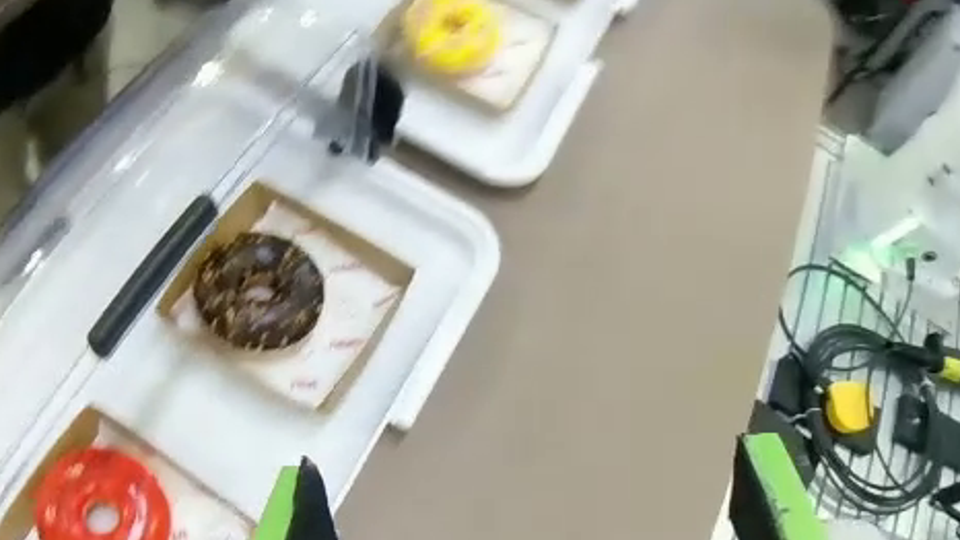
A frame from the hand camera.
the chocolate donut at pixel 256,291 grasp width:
9.0 cm
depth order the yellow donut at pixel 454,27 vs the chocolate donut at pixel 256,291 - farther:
the yellow donut
